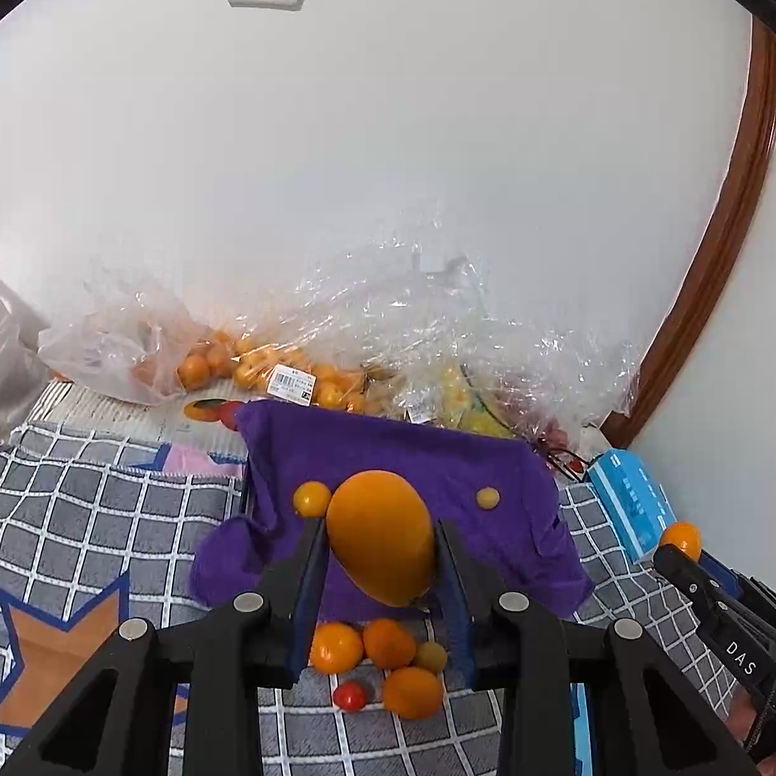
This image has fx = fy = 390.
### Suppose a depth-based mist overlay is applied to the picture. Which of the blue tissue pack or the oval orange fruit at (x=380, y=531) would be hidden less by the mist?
the oval orange fruit

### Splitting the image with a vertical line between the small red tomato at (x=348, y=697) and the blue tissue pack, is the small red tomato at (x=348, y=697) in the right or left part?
left

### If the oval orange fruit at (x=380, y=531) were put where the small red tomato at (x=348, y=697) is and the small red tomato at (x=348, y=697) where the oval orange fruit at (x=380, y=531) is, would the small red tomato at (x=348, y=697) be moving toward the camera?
yes

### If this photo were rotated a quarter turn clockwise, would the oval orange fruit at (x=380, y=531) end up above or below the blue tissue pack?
above

